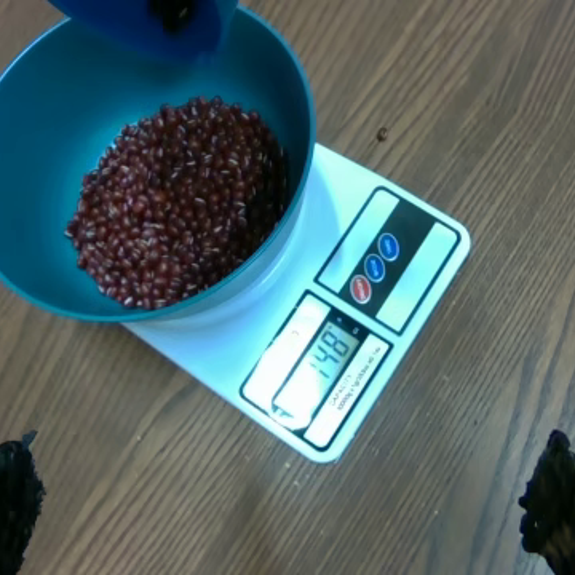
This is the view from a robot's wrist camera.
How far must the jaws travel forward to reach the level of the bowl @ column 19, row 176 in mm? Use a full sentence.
Along the tool axis, the bowl sits beyond the tool tip by 195mm.
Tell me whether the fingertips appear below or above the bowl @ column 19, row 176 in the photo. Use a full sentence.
The fingertips appear below the bowl @ column 19, row 176 in the photo.
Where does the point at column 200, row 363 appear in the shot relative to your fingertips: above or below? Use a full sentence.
In the shot, the point at column 200, row 363 is above the fingertips.
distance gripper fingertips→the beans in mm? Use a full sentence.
The gap between the jaw tips and the beans is about 199mm.
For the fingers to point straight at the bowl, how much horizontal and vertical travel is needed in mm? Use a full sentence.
In the plane normal to the approach direction, the tool must move to align with the bowl by 142mm left and 7mm up.
